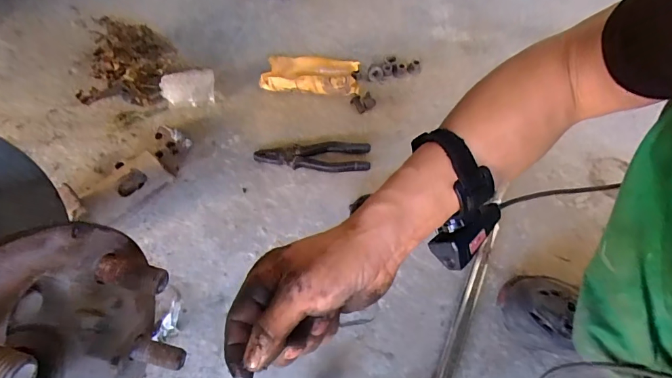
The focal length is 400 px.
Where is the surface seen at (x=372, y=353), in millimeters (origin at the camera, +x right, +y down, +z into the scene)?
(48, 216, 522)

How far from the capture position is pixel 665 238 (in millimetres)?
311

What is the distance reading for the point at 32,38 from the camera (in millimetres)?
802

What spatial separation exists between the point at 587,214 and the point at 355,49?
1.728ft

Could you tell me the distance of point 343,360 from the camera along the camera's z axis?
516 millimetres

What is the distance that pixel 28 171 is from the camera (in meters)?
0.249

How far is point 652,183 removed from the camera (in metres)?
0.312

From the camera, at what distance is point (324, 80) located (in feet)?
2.394

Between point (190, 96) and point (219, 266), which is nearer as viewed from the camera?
point (219, 266)

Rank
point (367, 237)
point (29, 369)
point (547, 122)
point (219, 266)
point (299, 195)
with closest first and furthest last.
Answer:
point (29, 369), point (367, 237), point (547, 122), point (219, 266), point (299, 195)

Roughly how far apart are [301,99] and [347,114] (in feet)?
0.309

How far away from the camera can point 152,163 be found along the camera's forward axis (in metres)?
0.640

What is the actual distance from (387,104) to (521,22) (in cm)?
45.6

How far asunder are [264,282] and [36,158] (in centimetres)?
59.7

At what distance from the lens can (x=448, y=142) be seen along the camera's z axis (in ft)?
1.041

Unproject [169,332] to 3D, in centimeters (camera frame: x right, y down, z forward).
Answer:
(-21.5, 18.4, 51.3)

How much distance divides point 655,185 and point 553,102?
0.327 ft

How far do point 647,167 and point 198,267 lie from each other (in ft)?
1.741

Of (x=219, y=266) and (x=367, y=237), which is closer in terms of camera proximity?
(x=367, y=237)

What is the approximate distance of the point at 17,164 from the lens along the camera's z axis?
241 millimetres

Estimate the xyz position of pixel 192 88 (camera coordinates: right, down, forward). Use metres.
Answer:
(-0.261, -0.183, 0.726)

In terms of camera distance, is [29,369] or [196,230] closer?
[29,369]

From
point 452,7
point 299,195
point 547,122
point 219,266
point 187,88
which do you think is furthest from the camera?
point 452,7
